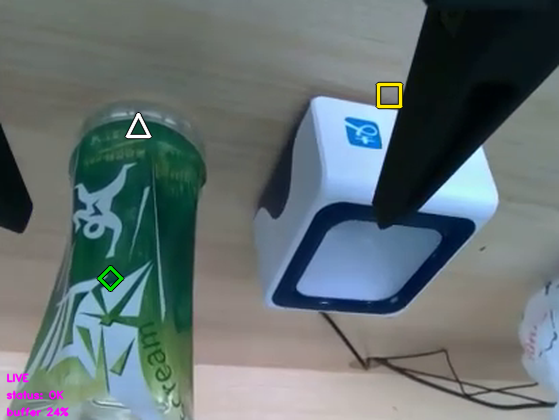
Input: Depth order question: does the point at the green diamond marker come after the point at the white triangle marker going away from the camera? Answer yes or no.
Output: No.
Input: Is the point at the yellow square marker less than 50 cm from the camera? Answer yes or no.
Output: Yes.
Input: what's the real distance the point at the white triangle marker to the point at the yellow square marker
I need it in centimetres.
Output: 13.4
